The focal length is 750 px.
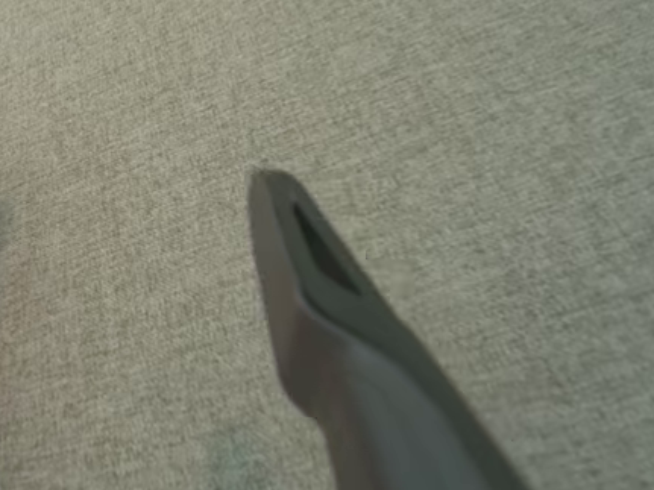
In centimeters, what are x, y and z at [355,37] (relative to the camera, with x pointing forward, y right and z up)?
(19.7, 0.8, 5.3)

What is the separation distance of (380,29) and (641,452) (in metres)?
0.107

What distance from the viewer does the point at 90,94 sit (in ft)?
0.690

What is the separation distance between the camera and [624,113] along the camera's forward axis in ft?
0.562

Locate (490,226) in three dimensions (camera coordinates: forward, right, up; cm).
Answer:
(16.4, 3.0, 0.4)

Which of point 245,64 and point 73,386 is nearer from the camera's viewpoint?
point 73,386

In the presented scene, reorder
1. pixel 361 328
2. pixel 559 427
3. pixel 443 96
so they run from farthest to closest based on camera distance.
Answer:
pixel 443 96
pixel 559 427
pixel 361 328

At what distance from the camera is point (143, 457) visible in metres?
0.154

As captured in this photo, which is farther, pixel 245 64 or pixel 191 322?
pixel 245 64

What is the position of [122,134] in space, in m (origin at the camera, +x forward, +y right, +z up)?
(0.199, -0.054, 0.029)

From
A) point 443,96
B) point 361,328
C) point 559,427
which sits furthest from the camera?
point 443,96

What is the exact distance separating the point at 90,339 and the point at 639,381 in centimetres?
10.3

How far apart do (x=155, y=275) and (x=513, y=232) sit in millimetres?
74

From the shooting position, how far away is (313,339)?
88 millimetres

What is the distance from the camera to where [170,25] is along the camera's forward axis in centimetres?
21.8

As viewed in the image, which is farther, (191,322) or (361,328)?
(191,322)

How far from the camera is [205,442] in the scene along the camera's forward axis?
15.4 cm

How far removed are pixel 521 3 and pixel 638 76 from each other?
3.2 centimetres

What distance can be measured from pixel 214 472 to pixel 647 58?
12.1 cm

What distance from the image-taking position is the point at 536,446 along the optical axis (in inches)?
5.70

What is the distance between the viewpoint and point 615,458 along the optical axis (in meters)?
0.142

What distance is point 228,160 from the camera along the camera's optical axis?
186 mm
